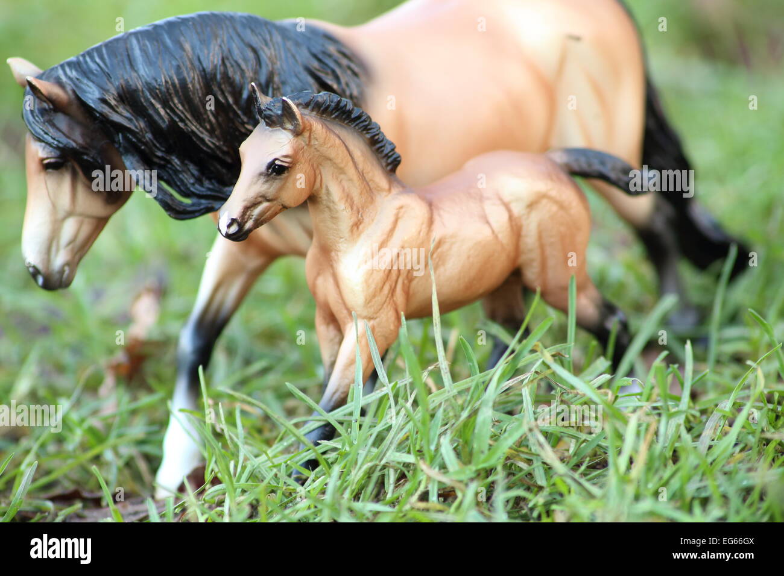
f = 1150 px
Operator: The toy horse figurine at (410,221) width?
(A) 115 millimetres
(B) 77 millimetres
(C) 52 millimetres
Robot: (A)
